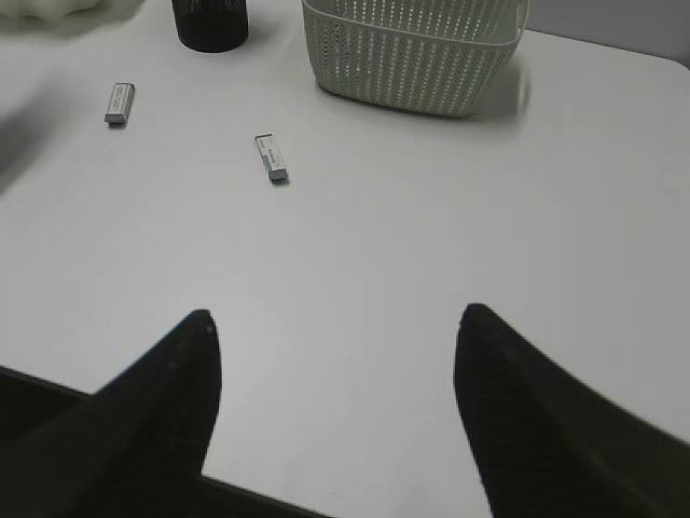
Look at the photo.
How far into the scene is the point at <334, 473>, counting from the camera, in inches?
around 12.6 in
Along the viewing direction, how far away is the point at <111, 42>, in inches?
around 22.4 in
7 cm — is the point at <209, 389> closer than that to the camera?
no
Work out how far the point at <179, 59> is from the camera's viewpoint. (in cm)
around 56.1 cm
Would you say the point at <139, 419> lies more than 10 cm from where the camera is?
no
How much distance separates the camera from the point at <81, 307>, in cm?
around 37.5 cm
